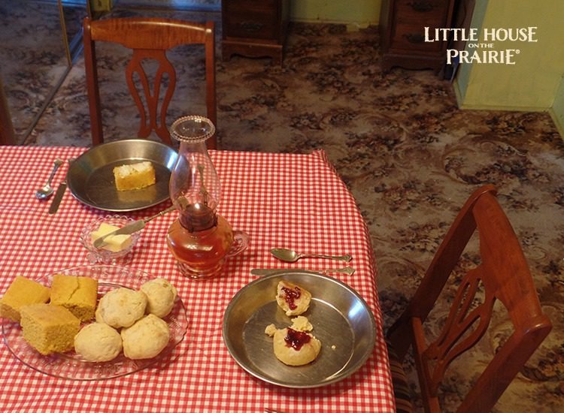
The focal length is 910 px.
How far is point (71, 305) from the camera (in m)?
1.52
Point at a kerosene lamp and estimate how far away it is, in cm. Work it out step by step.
Position in the image: (199, 204)
Edges: (189, 117), (207, 276)
Span in pixels = √((207 − 189)² + (276 − 117)²) = 160 px
Physical span ≈ 28.8 cm
Distance from the camera = focal length × physical span ÷ span in pixels = 910 × 28.8 ÷ 160 = 163.8 cm
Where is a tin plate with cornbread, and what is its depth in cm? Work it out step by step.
Position in the image: (102, 178)
Edges: (68, 184), (174, 164)
Span in pixels = √((174 − 68)² + (184 − 164)²) = 108 px
Physical span ≈ 22.3 cm
Distance from the camera = focal length × physical span ÷ span in pixels = 910 × 22.3 ÷ 108 = 187.9 cm
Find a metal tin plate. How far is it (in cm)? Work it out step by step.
Position in the image: (326, 321)
Edges: (222, 326), (374, 333)
Span in pixels = √((374 − 222)² + (333 − 326)²) = 152 px
Physical span ≈ 26.3 cm
Distance from the camera = focal length × physical span ÷ span in pixels = 910 × 26.3 ÷ 152 = 157.5 cm
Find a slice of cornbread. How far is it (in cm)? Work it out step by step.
Position in the image: (49, 327)
Edges: (21, 317), (74, 338)
Span in pixels = √((74 − 21)² + (338 − 317)²) = 57 px
Physical span ≈ 9.2 cm
Distance from the camera = focal length × physical span ÷ span in pixels = 910 × 9.2 ÷ 57 = 146.9 cm
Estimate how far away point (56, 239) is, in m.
1.71
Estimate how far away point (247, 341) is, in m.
1.56
